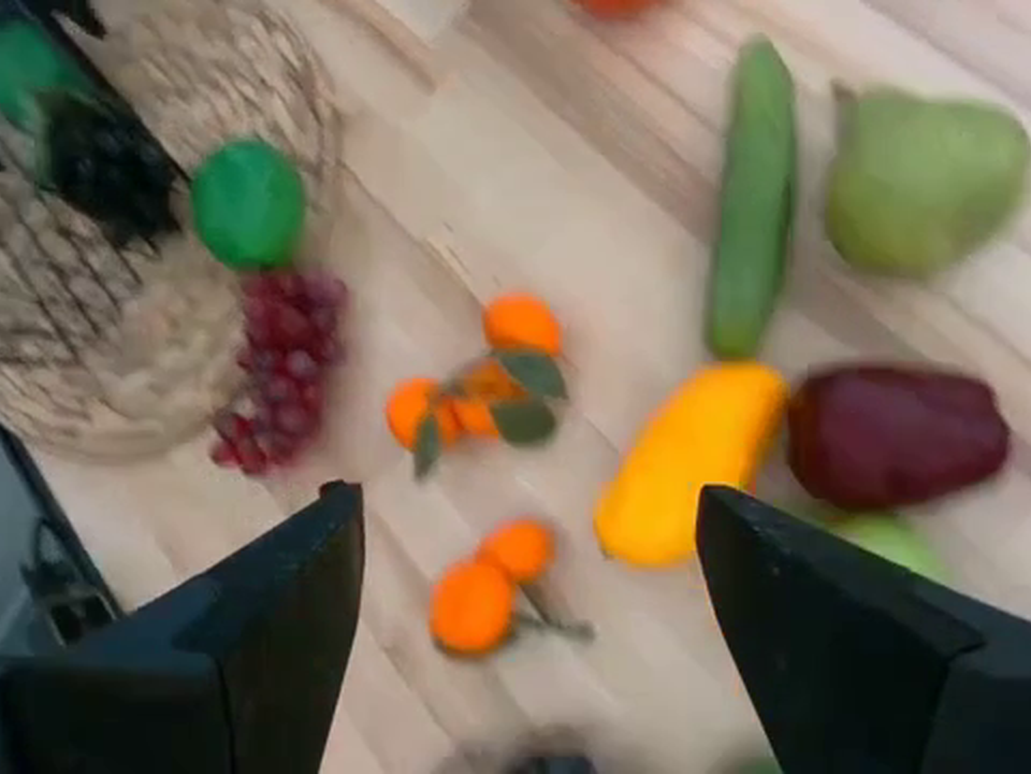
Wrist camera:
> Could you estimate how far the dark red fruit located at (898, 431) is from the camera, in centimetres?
28.5 cm from the camera.
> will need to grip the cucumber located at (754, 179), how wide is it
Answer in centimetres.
3.5 cm wide.
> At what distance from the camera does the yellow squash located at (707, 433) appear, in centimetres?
It's roughly 32.2 cm from the lens.
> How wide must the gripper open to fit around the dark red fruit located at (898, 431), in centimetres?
Something like 5.8 cm.
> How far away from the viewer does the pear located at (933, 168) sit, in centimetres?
Around 28.2 cm.
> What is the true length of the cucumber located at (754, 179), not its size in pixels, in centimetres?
About 16.0 cm.
